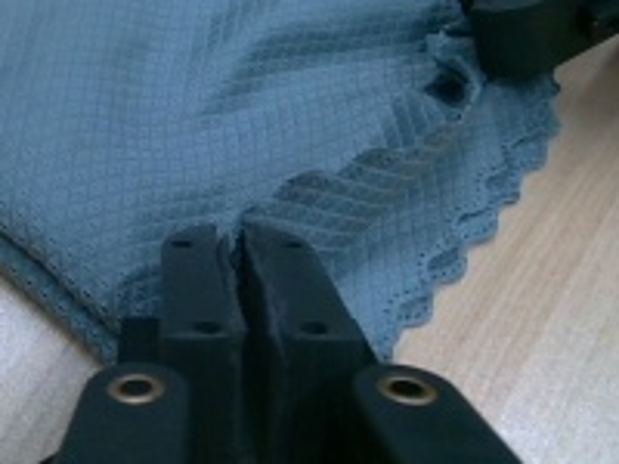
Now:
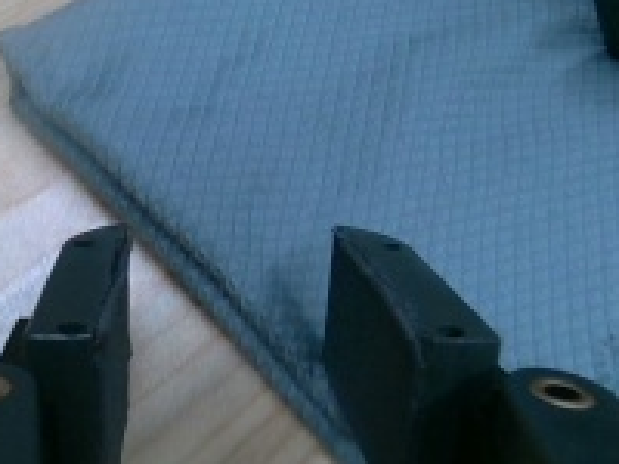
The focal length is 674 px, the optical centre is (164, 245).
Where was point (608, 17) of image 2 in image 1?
moved
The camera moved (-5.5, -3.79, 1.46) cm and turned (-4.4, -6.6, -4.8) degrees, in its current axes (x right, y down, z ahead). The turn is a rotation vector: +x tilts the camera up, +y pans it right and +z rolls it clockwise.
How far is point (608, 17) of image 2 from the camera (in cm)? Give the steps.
In image 1: it moved, so can't triangulate
Depth by eye ≈ 13.5 cm
